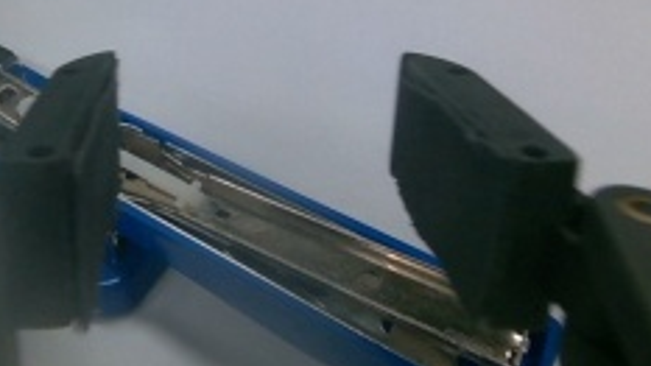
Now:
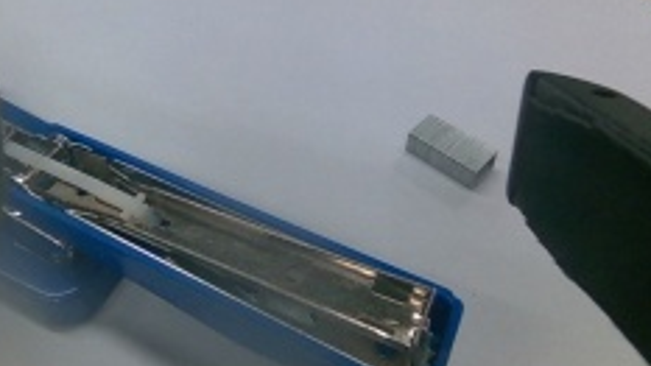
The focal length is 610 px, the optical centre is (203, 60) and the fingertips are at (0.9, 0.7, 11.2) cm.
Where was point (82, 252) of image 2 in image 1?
[127, 240]
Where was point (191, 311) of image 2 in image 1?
[246, 309]
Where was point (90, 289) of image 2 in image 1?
[133, 279]
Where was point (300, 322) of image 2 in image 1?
[372, 330]
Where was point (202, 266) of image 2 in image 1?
[264, 263]
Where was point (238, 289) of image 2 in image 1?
[303, 290]
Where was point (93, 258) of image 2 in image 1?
[138, 246]
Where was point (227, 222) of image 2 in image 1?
[292, 217]
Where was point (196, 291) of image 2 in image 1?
[259, 290]
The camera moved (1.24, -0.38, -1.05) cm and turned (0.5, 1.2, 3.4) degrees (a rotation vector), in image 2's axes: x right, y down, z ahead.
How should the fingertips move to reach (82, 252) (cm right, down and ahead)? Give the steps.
Same point in image 1: (127, 240)
Lens distortion: small
Corrected for the turn = (127, 240) rotated by (-0.5, -1.2, -3.4) degrees = (125, 251)
Shift in x = 125 - 82 = 43 px
Pixels from centre = 125 - 203 = -78 px
Depth = (focal length * move right - pixels from centre * move ahead) / shift = (610 * 1.24 - (-78) * (-1.05)) / 43 = (756.4 - 81.9) / 43 = 674.5 / 43 = 15.7 cm
Right of the camera = (x - centre x) * depth / focal length = (82 - 203) * 15.7 / 610 = -3.1 cm
Down from the camera = (y - centre y) * depth / focal length = (252 - 60) * 15.7 / 610 = 4.9 cm
From the fingertips = (right, down, depth) - fingertips = (-3.1, 4.9, 15.7) - (0.9, 0.7, 11.2) = (-4.0, 4.2, 4.5) cm
Between the fingers? no
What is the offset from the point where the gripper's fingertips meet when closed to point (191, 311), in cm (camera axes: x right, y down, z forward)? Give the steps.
Same point in image 1: (246, 309)
Lens distortion: small
Corrected for the turn = (246, 309) rotated by (-0.5, -1.2, -3.4) degrees = (248, 312)
Shift in x = 248 - 191 = 57 px
Pixels from centre = 248 - 203 = 45 px
Depth = (focal length * move right - pixels from centre * move ahead) / shift = (610 * 1.24 - 45 * (-1.05)) / 57 = (756.4 - (-47.25)) / 57 = 803.65 / 57 = 14.1 cm
Right of the camera = (x - centre x) * depth / focal length = (191 - 203) * 14.1 / 610 = -0.3 cm
Down from the camera = (y - centre y) * depth / focal length = (311 - 60) * 14.1 / 610 = 5.8 cm
From the fingertips = (right, down, depth) - fingertips = (-0.3, 5.8, 14.1) - (0.9, 0.7, 11.2) = (-1.2, 5.1, 2.9) cm
Between the fingers? no
